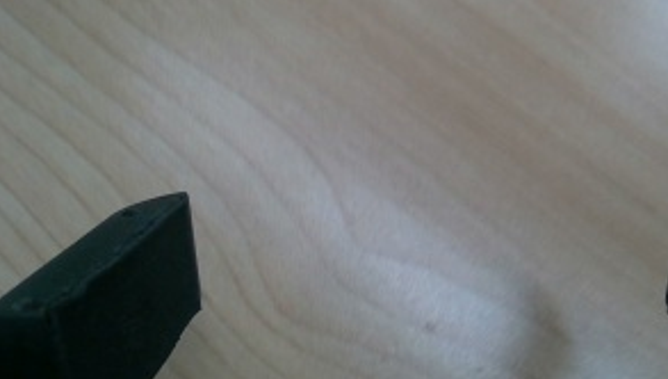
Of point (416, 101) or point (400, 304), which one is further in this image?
point (416, 101)

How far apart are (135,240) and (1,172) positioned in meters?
0.090

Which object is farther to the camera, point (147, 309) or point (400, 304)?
point (400, 304)

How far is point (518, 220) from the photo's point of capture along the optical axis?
0.431ft

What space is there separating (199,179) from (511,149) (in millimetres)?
88

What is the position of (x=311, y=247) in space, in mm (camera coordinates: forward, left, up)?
(131, 5, -15)

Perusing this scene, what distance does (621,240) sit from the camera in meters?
0.128

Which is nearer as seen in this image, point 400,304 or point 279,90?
point 400,304

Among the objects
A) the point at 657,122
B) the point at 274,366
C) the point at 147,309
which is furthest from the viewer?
the point at 657,122

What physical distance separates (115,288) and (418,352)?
7.5 cm

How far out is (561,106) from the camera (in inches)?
5.70

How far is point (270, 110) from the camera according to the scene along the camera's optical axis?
0.146 m

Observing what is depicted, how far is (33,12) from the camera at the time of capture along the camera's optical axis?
16.2 cm

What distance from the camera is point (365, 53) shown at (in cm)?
15.4

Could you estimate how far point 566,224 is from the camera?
5.15 inches

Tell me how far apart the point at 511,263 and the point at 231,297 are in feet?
0.238

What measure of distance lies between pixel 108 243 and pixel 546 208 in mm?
108

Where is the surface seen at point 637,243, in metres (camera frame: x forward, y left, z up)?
(0.128, -0.083, -0.015)

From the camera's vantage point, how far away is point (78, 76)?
15.2cm

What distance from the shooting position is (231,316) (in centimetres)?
12.5

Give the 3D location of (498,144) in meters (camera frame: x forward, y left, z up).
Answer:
(0.140, -0.048, 0.013)

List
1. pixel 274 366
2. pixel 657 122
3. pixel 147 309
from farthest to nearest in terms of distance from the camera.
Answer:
pixel 657 122, pixel 274 366, pixel 147 309

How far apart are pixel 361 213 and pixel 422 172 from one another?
2.1 centimetres
